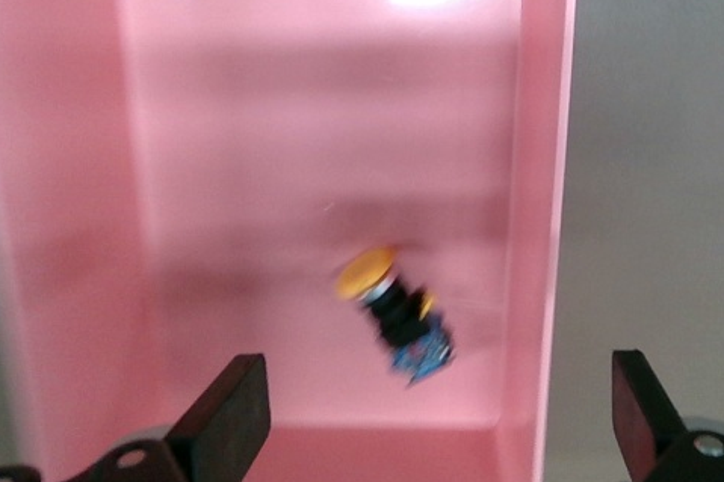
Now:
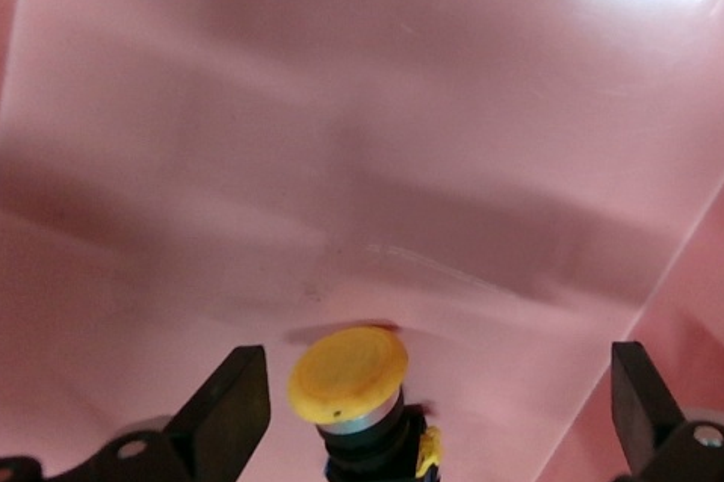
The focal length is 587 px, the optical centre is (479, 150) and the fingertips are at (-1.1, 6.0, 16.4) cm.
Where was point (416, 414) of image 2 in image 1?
[422, 293]
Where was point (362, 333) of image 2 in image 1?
[368, 253]
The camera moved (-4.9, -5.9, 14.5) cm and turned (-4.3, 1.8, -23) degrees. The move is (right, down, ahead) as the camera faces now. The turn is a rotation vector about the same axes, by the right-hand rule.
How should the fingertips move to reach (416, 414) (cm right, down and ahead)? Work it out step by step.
In image 1: (422, 293)
Lens distortion: small
Without the rotation = (422, 293) rotated by (4.3, -1.8, 23) degrees = (362, 212)
Parallax in y = 212 - 414 = -202 px
Pixels from centre = 212 - 150 = 62 px
Depth = (focal length · move down - pixels from centre · move ahead) / parallax = (587 · (-5.9) - 62 · 14.5) / (-202) = (-3463.3 - 899) / (-202) = -4362.3 / (-202) = 21.6 cm
Right of the camera = (x - centre x) · depth / focal length = (416 - 479) · 21.6 / 587 = -2.3 cm
Down from the camera = (y - centre y) · depth / focal length = (414 - 150) · 21.6 / 587 = 9.7 cm
From the fingertips = (right, down, depth) - fingertips = (-2.3, 9.7, 21.6) - (-1.1, 6.0, 16.4) = (-1.2, 3.7, 5.2) cm
Between the fingers? no
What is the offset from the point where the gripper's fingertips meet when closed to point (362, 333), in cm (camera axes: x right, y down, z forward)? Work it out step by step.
In image 1: (368, 253)
Lens distortion: small
Without the rotation = (368, 253) rotated by (4.3, -1.8, 23) degrees = (327, 155)
Parallax in y = 155 - 333 = -178 px
Pixels from centre = 155 - 150 = 5 px
Depth = (focal length · move down - pixels from centre · move ahead) / parallax = (587 · (-5.9) - 5 · 14.5) / (-178) = (-3463.3 - 72.5) / (-178) = -3535.8 / (-178) = 19.9 cm
Right of the camera = (x - centre x) · depth / focal length = (362 - 479) · 19.9 / 587 = -4.0 cm
Down from the camera = (y - centre y) · depth / focal length = (333 - 150) · 19.9 / 587 = 6.2 cm
From the fingertips = (right, down, depth) - fingertips = (-4.0, 6.2, 19.9) - (-1.1, 6.0, 16.4) = (-2.9, 0.2, 3.5) cm
Between the fingers? no
